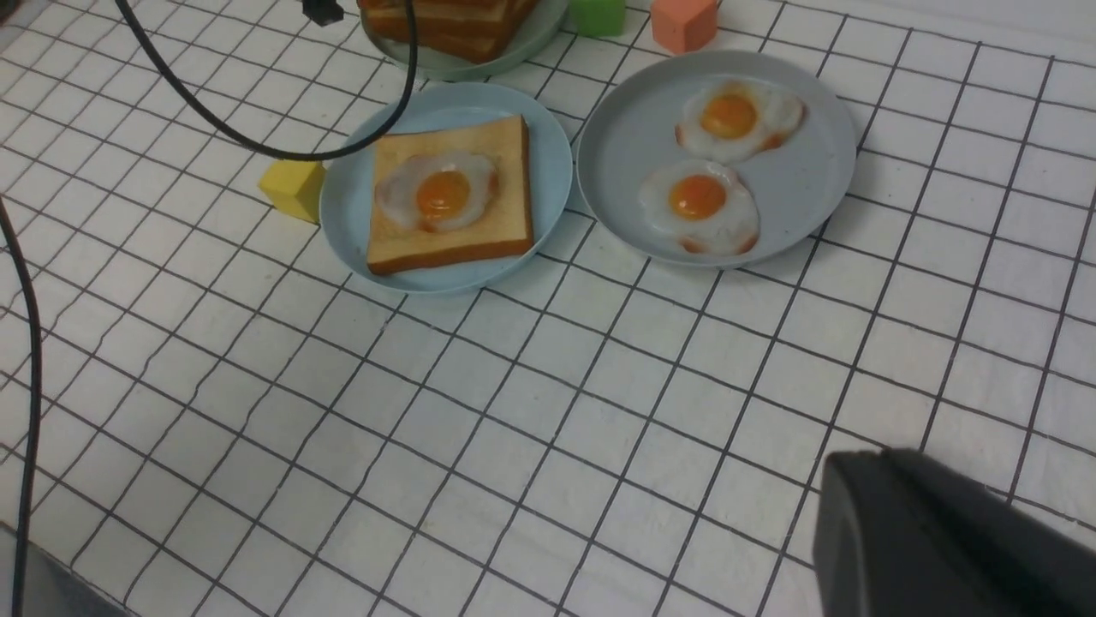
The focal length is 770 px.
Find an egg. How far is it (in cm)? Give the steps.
Location: (698, 206)
Edge pixels: (640, 202), (757, 210)
Size in the image = sqrt((757 - 640)^2 + (210 - 202)^2) = 117 px
Real size ≈ 7.9 cm
Distance = focal length * real size / size in the image = 770 * 7.9 / 117 = 52.0 cm
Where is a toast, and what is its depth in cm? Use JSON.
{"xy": [405, 249], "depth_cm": 53.7}
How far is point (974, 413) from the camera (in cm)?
43.6
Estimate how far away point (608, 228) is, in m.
0.515
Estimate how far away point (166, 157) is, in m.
0.650
